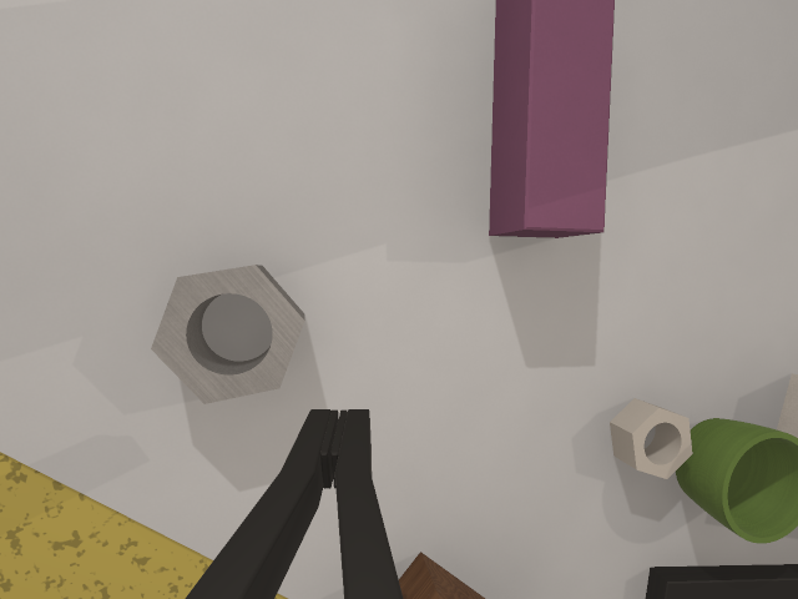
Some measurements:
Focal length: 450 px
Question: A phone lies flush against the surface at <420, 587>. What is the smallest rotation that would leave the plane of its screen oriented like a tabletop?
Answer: 90°

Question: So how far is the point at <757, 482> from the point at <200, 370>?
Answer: 23.0 cm

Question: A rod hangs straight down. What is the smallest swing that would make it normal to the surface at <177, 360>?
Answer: 0°

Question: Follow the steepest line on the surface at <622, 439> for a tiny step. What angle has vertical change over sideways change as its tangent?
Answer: 90°

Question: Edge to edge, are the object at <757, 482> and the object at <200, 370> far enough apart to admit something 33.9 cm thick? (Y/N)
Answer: N

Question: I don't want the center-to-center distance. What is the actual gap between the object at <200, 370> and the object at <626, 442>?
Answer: 13.1 cm

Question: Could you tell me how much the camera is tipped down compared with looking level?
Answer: 78°

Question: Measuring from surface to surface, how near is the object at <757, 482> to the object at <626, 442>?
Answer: 0.5 cm

